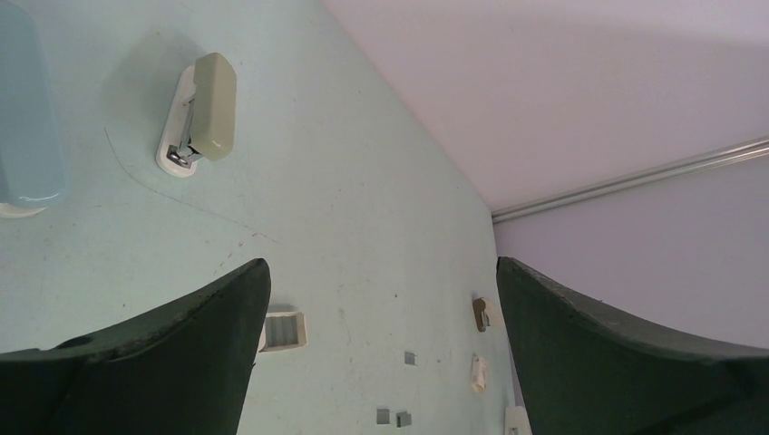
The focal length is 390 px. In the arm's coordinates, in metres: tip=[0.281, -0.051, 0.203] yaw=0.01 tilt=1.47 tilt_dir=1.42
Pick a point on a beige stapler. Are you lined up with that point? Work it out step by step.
Beige stapler: pixel (199, 131)
Spot straight below the gripper: (123, 331)
Offset right in the picture ≈ -0.013 m, ignoring height (the point only appears right of the landing spot because of the viewpoint)
Offset up in the picture ≈ 0.131 m
Picture right, in the arm's axes = (cos(yaw), sin(yaw)) = (cos(0.01), sin(0.01)) = (1.000, 0.010)
Picture up, in the arm's axes = (-sin(yaw), cos(yaw)) = (-0.010, 1.000)
Move = offset right × picture right + offset up × picture up = -0.013 × (1.000, 0.010) + 0.131 × (-0.010, 1.000) = (-0.014, 0.131) m
Target = tip + move = (0.281, -0.051) + (-0.014, 0.131) = (0.267, 0.080) m
Distance to move = √((-0.014)² + 0.131²) = 0.132 m
Lined up (within 0.02 m)? 0.132 ≥ 0.02, so no
